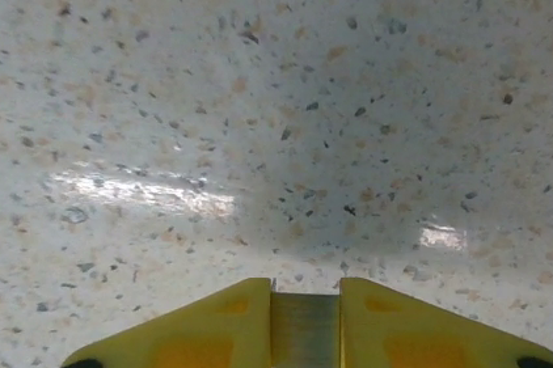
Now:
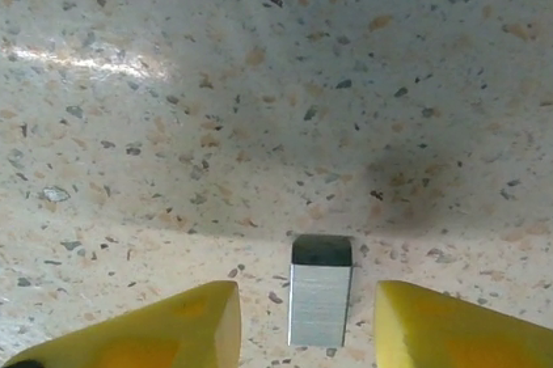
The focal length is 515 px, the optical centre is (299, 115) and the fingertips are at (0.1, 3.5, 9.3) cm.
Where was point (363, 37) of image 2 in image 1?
[324, 65]
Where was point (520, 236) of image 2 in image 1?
[488, 251]
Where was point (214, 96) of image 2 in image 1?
[207, 120]
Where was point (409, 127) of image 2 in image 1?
[371, 144]
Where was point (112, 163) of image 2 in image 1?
[124, 184]
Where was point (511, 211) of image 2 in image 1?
[474, 224]
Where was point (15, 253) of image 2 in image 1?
[37, 276]
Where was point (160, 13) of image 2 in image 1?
[165, 52]
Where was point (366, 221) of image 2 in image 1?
[343, 238]
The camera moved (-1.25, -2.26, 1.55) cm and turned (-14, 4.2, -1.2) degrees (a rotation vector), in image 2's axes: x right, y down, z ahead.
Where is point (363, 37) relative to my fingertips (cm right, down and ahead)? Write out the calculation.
Match in image 1: (324, 65)
Lens distortion: small
Corrected for the turn = (324, 65) rotated by (14, -4.2, 1.2) degrees = (289, -68)
Disparity in y = -68 − 37 = -105 px
Pixels from centre = -68 − 115 = -183 px
Depth = (focal length × move down − pixels from centre × move ahead) / disparity = (515 × (-2.26) − (-183) × 1.55) / (-105) = (-1163.9 − (-283.65)) / (-105) = -880.25 / (-105) = 8.4 cm
Right of the camera = (x − centre x) × depth / focal length = (363 − 299) × 8.4 / 515 = 1.0 cm
Down from the camera = (y − centre y) × depth / focal length = (37 − 115) × 8.4 / 515 = -1.3 cm
Offset = (right, down, depth) − fingertips = (1.0, -1.3, 8.4) − (0.1, 3.5, 9.3) = (0.9, -4.8, -0.9) cm
Would the fingertips close on that exact spot? no
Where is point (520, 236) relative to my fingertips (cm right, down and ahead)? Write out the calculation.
Match in image 1: (488, 251)
Lens distortion: small
Corrected for the turn = (488, 251) rotated by (14, -4.2, 1.2) degrees = (439, 124)
Disparity in y = 124 − 236 = -112 px
Pixels from centre = 124 − 115 = 9 px
Depth = (focal length × move down − pixels from centre × move ahead) / disparity = (515 × (-2.26) − 9 × 1.55) / (-112) = (-1163.9 − 13.95) / (-112) = -1177.85 / (-112) = 10.5 cm
Right of the camera = (x − centre x) × depth / focal length = (520 − 299) × 10.5 / 515 = 4.5 cm
Down from the camera = (y − centre y) × depth / focal length = (236 − 115) × 10.5 / 515 = 2.5 cm
Offset = (right, down, depth) − fingertips = (4.5, 2.5, 10.5) − (0.1, 3.5, 9.3) = (4.4, -1.0, 1.2) cm
Would the fingertips close on that exact spot? maybe
